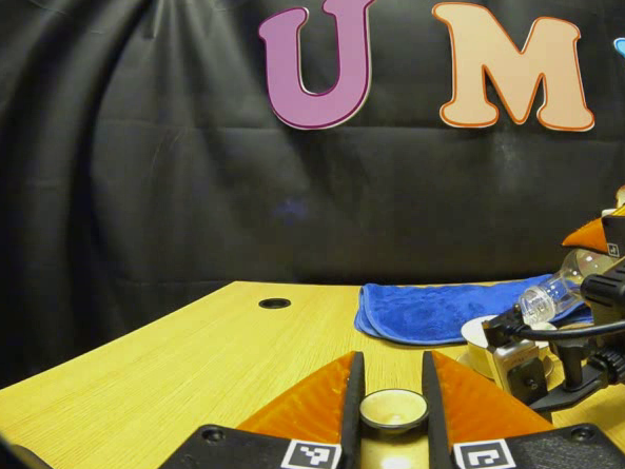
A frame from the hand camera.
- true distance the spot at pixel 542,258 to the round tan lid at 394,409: 61.0 centimeters.
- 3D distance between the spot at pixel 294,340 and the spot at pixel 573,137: 63.0 centimeters.
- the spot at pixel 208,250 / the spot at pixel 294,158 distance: 27.7 centimeters.
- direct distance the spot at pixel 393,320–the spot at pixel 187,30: 76.5 centimeters.
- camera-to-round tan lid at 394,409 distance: 10.5 centimeters.
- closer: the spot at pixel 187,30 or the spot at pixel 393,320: The spot at pixel 393,320.
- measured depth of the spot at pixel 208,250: 68.3 centimeters.
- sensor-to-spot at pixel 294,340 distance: 38.3 centimeters.
